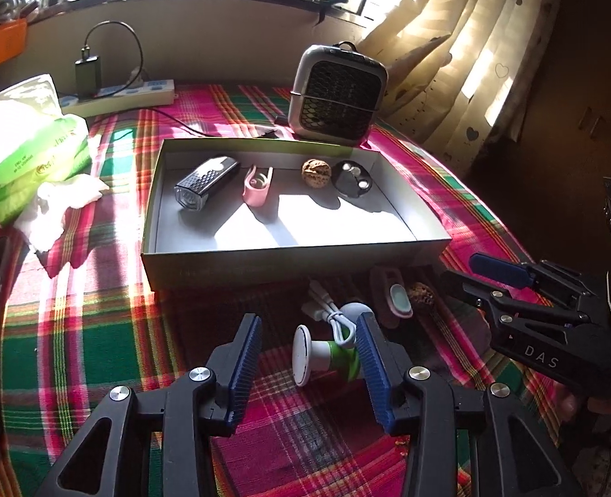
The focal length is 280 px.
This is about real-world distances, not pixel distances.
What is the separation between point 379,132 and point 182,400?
521 mm

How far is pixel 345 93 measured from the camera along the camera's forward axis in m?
0.312

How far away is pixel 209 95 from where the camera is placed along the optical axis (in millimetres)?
418

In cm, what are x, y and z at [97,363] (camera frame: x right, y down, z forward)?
(-12.0, 6.6, 11.8)

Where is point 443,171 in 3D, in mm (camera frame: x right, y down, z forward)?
(241, -134, 432)

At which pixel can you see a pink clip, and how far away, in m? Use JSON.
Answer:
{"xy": [257, 186], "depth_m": 0.237}

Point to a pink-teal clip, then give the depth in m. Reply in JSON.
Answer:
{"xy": [399, 299], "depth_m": 0.180}

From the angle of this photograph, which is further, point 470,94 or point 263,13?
point 470,94

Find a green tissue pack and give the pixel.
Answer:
(28, 150)

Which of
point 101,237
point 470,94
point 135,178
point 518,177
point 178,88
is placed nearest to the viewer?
point 101,237

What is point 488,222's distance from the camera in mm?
353

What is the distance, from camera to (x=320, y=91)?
1.010ft

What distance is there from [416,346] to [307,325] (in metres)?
0.083

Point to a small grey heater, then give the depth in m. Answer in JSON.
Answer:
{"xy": [338, 93], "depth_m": 0.312}

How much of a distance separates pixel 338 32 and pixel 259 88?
255 millimetres

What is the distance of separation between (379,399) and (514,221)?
1076mm

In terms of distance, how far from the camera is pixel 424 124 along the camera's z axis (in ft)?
2.347

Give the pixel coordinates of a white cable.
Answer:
(339, 317)

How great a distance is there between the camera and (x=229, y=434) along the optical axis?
0.205 ft

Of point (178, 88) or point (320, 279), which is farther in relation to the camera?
point (178, 88)

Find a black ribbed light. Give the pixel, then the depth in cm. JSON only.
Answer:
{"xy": [206, 181], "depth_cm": 21.0}

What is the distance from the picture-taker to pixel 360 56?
11.28 inches

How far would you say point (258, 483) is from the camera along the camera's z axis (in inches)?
4.00
